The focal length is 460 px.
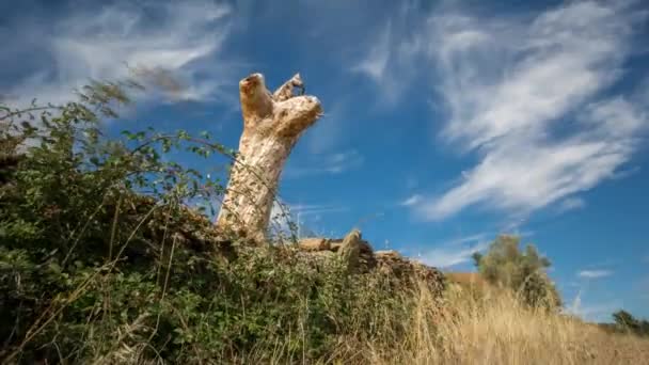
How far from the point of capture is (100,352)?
2.67 m

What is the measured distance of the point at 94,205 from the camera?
11.8 feet

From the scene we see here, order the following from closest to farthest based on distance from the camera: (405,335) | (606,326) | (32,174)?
(32,174), (405,335), (606,326)

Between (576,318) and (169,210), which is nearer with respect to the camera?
(169,210)

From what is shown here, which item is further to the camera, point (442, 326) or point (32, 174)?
point (442, 326)

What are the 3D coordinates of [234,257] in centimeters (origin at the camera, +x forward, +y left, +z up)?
(478, 94, -79)

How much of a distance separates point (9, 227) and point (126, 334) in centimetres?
128

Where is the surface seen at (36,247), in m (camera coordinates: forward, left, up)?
(3.27, 2.05, -0.46)

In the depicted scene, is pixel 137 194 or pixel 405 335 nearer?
pixel 137 194

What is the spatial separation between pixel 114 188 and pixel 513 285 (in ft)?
59.7

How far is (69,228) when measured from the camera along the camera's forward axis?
345 cm

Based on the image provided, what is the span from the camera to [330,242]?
6.87m

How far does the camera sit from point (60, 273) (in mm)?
2941

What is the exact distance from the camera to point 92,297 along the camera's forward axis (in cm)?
308

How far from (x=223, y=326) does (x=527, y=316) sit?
5.07m

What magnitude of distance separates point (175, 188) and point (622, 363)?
4.70m

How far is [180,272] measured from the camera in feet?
12.4

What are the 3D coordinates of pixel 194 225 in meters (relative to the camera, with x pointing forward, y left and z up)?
(4.57, 1.29, -0.43)

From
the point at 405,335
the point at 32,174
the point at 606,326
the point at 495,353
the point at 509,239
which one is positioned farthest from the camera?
the point at 509,239

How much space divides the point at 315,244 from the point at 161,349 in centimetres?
378

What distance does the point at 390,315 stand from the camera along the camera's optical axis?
5.24 metres

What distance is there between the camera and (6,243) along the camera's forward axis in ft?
10.3

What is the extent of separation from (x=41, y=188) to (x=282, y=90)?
17.2 ft
